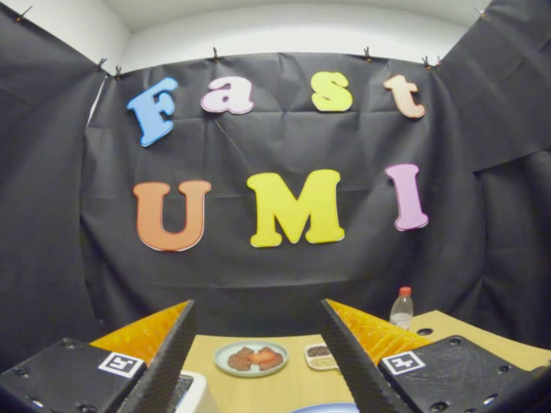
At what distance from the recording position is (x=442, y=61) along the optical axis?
36.25 inches

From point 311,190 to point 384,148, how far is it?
0.404m

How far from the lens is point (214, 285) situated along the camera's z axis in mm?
865

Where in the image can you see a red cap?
[405, 292]

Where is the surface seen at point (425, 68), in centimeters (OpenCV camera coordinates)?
(89.2, -89.4, 102.5)

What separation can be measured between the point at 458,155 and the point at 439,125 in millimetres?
192

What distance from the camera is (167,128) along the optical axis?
3.198 feet

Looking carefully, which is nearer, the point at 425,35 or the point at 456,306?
the point at 456,306

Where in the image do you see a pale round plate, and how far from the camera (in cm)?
(250, 358), 57.4 cm

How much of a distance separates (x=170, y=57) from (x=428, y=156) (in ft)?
4.986

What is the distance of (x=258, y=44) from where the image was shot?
3.578ft

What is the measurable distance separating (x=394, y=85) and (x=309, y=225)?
0.919 meters

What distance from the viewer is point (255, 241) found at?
919mm

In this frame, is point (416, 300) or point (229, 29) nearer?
point (416, 300)

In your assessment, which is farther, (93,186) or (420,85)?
(420,85)

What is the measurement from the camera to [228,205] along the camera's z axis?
93.6cm

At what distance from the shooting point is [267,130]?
0.989 metres

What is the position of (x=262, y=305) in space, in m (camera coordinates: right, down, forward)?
(-0.045, 0.425, 0.862)

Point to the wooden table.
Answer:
[258, 394]

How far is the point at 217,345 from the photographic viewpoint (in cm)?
68.3
